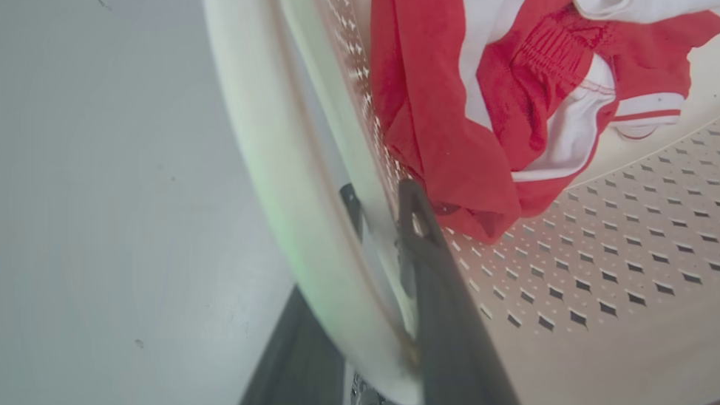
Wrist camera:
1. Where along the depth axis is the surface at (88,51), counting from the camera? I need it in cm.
Its depth is about 37.4 cm.
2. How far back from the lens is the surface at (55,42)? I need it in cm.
Close to 37.3 cm.
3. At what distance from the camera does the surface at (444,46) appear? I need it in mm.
Roughly 158 mm.
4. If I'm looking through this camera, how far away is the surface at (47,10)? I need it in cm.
Around 36.3 cm.
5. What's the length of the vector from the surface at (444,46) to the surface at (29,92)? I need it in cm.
45.3 cm or so.
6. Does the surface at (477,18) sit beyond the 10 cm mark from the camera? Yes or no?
Yes.
